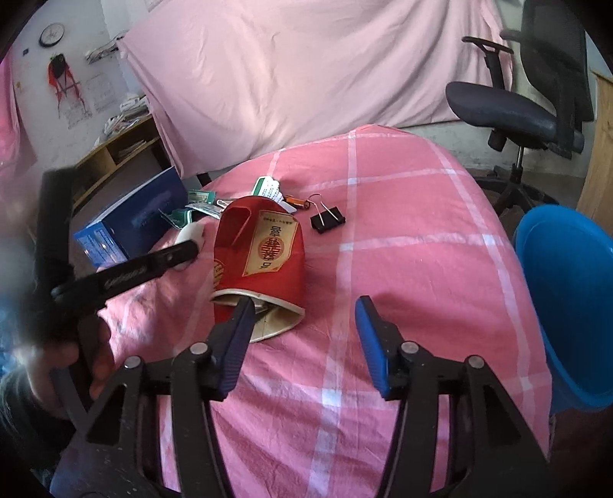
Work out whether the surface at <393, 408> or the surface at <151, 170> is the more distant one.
The surface at <151, 170>.
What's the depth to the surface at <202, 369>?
6.6 cm.
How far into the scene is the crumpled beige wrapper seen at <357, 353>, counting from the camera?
The camera can't see the crumpled beige wrapper from here.
